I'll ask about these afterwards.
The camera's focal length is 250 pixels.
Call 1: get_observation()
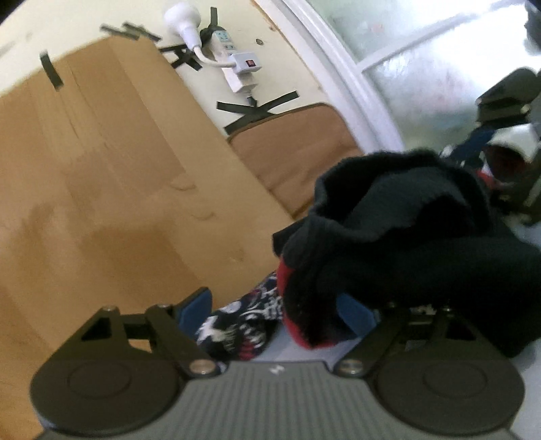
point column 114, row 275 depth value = 30 cm.
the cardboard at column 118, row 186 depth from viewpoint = 31 cm.
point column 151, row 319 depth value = 8 cm.
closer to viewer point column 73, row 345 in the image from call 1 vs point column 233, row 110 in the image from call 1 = Point column 73, row 345 in the image from call 1.
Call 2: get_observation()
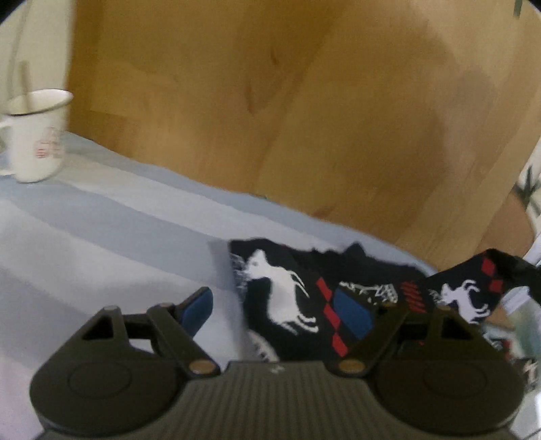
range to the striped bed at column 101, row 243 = 19 cm.
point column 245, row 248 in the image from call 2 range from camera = 23 cm.
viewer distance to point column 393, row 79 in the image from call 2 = 24 cm.
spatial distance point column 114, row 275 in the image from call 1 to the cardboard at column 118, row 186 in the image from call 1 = 13 cm.
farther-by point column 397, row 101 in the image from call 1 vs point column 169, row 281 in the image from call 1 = 16 cm.
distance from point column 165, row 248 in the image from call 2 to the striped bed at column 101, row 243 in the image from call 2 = 6 cm.
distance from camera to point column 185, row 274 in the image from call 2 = 21 cm.
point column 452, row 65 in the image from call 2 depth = 21 cm.
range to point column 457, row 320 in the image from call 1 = 7 cm.
